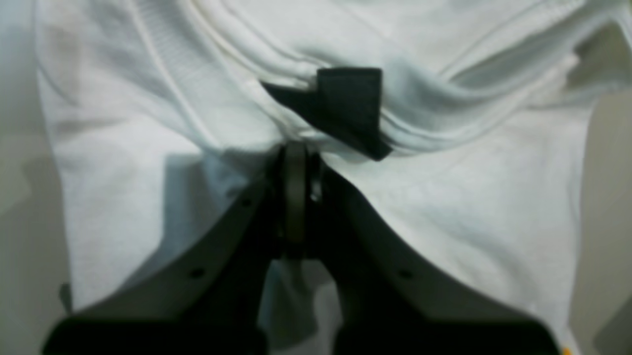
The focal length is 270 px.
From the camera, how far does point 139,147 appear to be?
0.340ft

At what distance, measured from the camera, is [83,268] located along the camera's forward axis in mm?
108

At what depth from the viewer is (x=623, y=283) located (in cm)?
15.9

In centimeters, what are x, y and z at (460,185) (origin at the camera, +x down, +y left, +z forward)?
(0.4, -6.9, 12.9)

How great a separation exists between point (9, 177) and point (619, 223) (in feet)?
0.950

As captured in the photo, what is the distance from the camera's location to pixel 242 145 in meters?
0.112

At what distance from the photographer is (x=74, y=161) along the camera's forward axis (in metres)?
0.101

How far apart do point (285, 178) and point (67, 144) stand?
0.083 meters

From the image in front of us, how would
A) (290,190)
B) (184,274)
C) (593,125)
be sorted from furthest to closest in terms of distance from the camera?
(593,125), (290,190), (184,274)

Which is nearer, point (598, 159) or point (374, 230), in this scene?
point (374, 230)

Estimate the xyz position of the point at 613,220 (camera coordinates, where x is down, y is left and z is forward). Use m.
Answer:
(0.024, -0.165, 0.148)

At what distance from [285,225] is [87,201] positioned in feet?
0.260

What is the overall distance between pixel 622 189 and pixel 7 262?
291 mm

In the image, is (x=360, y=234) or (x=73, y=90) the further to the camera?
(x=73, y=90)

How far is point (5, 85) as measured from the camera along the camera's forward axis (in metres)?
0.092

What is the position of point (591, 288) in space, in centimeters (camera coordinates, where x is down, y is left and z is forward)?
(6.4, -15.9, 15.4)

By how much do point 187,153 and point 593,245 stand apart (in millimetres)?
216

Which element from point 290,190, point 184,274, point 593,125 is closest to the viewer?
point 184,274

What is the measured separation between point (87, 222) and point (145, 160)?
0.034 meters

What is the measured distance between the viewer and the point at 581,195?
5.55 inches

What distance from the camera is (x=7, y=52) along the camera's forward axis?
0.091 m

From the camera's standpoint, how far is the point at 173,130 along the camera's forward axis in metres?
0.108
